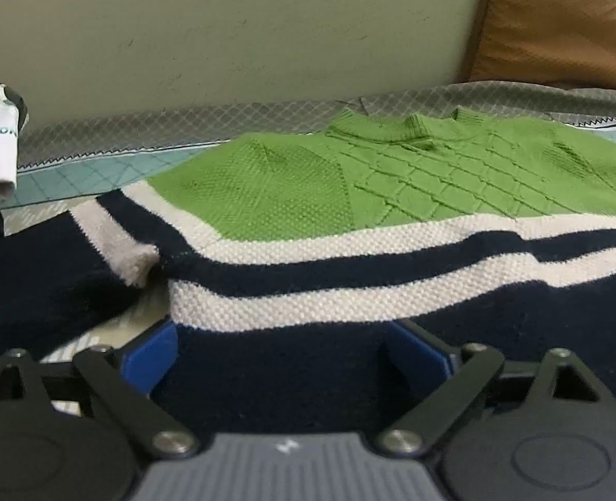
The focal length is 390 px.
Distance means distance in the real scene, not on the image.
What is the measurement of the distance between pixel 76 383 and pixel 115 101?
41.1cm

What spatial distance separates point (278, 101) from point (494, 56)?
26.7cm

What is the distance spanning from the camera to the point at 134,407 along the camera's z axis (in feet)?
0.23

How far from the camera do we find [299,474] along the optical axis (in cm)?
5.4

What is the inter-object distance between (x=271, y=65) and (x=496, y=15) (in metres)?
0.28

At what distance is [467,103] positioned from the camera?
0.40 meters

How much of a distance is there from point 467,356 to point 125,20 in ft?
1.44

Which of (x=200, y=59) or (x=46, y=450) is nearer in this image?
(x=46, y=450)

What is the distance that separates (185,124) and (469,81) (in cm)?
33.5

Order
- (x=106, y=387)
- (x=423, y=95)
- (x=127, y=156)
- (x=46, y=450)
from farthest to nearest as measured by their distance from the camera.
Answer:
(x=423, y=95) > (x=127, y=156) > (x=106, y=387) > (x=46, y=450)

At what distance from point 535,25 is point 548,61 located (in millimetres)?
48

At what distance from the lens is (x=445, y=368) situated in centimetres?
10.2

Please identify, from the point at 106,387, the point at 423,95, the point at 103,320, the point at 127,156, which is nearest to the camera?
the point at 106,387

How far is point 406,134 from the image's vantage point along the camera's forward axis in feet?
0.99

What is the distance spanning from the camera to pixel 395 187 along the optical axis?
243 mm

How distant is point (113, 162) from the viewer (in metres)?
0.33

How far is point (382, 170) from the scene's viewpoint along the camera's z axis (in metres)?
0.26

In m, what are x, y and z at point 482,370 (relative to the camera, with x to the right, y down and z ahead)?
(0.044, 0.030, 0.088)

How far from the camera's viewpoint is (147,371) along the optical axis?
0.376ft

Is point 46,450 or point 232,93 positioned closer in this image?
point 46,450

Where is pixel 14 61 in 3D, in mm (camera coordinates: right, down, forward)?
(-355, -230, 330)

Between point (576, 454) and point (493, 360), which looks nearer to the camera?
point (576, 454)

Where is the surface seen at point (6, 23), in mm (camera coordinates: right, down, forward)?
(-356, -271, 297)
